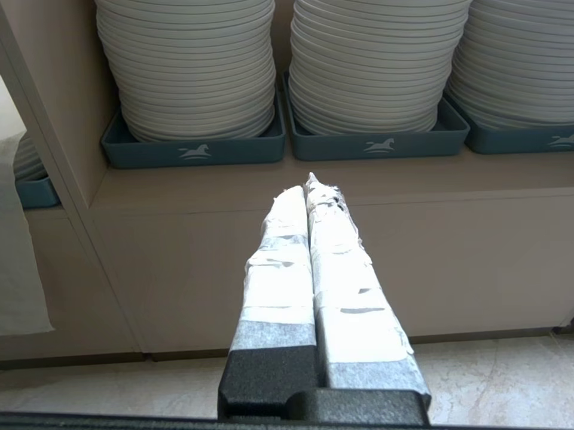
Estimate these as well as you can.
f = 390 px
What's the camera's distance to point (x=360, y=116)?

About 532 mm

Would you say point (x=418, y=46) sits under 680 mm away from the camera? Reply YES or NO.

YES

Depth estimate for point (x=206, y=178), please.

About 526 mm

What's the depth to point (x=40, y=22)?

About 382 mm

Between point (x=206, y=178) and point (x=40, y=22), what's the distance?

About 253 mm

I'd like the distance from the camera to point (x=538, y=118).

About 553 mm

What's the distance to point (x=324, y=61) from the camera position?

About 508 mm

